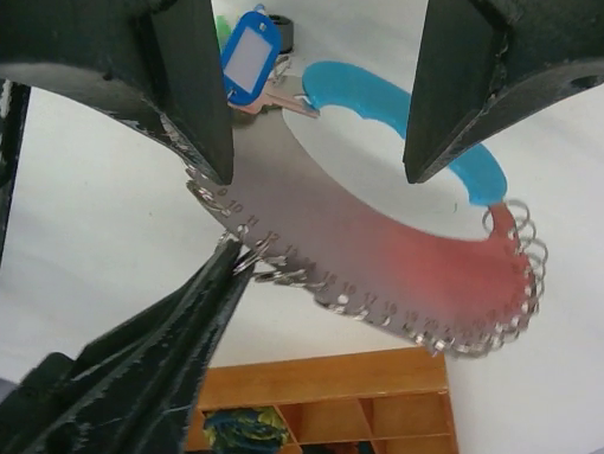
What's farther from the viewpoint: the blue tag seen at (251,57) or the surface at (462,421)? the surface at (462,421)
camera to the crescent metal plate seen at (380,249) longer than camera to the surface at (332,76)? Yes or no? no
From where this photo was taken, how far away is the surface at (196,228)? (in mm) 387 millimeters
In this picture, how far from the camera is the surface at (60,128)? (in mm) 339 millimeters
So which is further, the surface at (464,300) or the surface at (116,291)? the surface at (116,291)
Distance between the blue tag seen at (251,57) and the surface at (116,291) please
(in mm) 324 millimeters
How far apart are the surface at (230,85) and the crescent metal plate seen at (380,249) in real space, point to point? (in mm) 92 millimeters
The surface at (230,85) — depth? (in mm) 190 millimeters
